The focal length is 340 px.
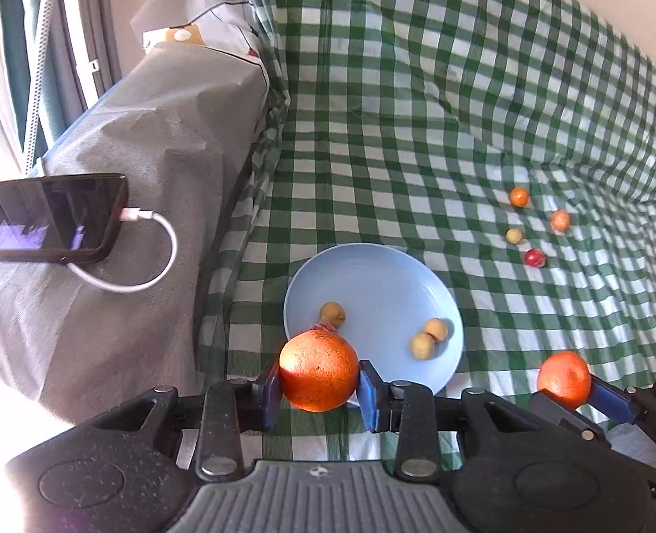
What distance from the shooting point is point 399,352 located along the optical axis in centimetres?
34.8

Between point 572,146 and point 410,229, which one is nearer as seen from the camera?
point 410,229

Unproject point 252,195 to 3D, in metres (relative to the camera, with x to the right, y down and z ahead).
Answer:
(-0.098, -0.093, 0.430)

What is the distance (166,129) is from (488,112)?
610mm

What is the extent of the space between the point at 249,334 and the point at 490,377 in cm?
27.7

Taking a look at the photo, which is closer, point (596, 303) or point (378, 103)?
point (596, 303)

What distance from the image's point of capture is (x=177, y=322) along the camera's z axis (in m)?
0.231

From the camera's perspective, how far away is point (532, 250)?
1.536 feet

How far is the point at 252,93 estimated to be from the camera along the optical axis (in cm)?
41.8

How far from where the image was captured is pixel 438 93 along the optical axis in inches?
22.20

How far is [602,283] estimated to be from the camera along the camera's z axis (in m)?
0.476

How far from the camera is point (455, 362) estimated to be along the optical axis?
0.331 metres

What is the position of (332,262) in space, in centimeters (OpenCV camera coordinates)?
(0.5, -0.5, 39.3)

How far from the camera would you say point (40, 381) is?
0.139 metres

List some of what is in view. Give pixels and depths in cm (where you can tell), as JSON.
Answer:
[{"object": "grey cover", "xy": [158, 132], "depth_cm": 27.7}, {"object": "phone", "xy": [43, 216], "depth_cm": 18.1}, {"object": "blue plate", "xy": [376, 273], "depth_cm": 40.2}, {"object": "green checked cloth", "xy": [422, 95], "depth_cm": 56.7}, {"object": "white cable", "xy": [173, 246]}]

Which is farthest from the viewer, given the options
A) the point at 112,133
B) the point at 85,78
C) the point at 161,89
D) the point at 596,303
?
the point at 85,78

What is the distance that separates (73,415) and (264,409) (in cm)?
15.3

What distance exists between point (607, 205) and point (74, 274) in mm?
982
